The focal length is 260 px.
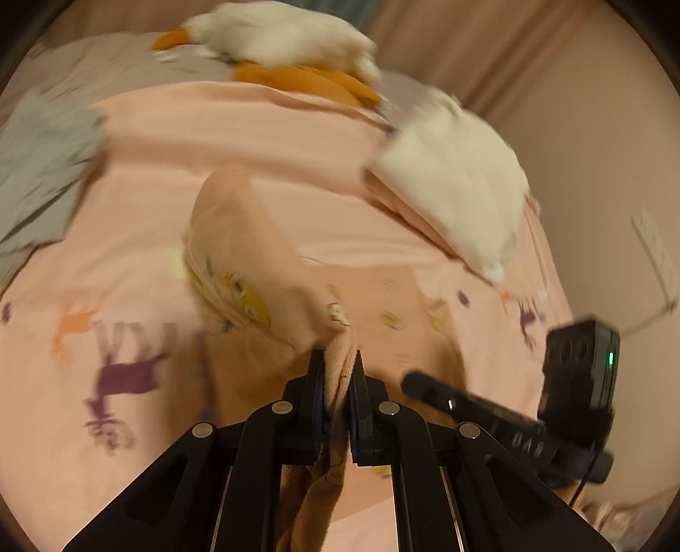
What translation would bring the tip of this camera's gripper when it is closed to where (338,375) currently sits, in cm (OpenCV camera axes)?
(0.0, -0.2, -3.3)

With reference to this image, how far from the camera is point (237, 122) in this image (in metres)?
0.267

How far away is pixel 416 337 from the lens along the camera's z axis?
0.875 feet

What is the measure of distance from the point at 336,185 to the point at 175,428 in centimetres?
33.5

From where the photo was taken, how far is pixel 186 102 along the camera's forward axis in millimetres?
230

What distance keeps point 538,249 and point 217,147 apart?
71.9 centimetres

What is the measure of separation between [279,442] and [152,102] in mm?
391

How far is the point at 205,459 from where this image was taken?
0.179 feet

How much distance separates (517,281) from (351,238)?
0.385 metres

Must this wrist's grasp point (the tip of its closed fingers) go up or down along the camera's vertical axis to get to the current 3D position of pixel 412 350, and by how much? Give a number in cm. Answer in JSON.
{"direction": "down", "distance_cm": 2.7}

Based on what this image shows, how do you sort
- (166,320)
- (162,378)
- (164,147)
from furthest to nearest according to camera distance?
(164,147) → (166,320) → (162,378)

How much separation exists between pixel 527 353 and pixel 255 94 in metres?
0.591

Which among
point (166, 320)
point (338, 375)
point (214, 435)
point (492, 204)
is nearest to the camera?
point (214, 435)

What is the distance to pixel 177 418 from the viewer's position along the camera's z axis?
15.9 cm

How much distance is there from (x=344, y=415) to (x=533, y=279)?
611 millimetres

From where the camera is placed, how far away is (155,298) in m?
0.195

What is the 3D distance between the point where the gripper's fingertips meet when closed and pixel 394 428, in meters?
0.062

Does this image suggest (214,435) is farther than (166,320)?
No

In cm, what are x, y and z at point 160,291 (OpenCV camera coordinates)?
(-16.3, 0.1, 20.0)

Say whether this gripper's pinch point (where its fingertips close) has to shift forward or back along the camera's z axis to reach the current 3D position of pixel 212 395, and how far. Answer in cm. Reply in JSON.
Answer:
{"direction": "forward", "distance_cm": 4.9}

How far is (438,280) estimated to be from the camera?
0.349 m

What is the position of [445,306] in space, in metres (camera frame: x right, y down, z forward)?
(0.133, 0.020, 0.306)

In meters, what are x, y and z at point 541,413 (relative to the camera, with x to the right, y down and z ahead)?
(0.166, 0.101, 0.148)

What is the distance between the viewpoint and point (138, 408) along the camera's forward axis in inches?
5.82

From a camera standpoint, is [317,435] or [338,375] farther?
[338,375]

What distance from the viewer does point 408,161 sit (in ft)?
0.991
